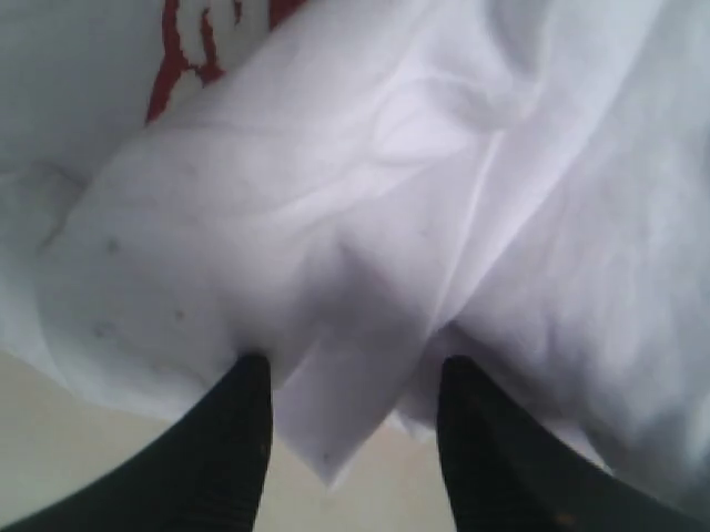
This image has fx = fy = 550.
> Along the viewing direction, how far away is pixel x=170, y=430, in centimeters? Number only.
8.5
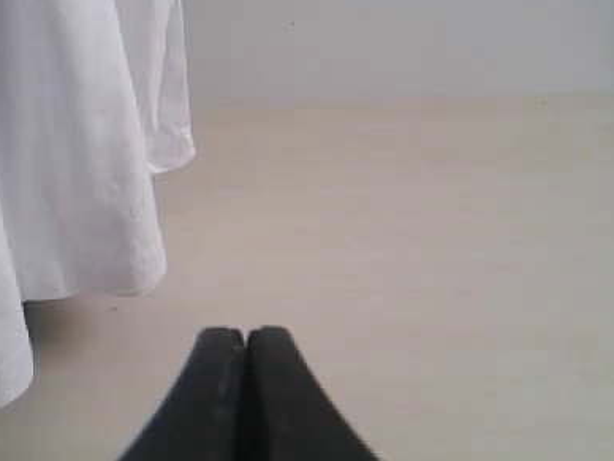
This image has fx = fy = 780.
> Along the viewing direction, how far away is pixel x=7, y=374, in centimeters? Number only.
29.7
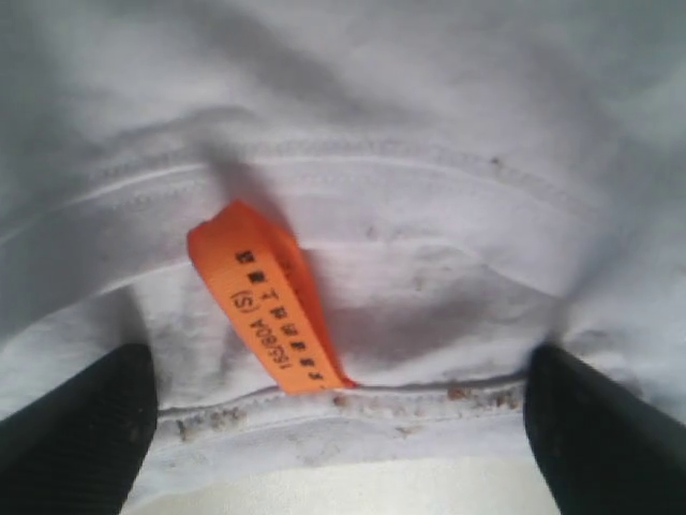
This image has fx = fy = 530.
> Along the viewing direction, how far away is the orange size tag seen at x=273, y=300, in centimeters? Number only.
9.7
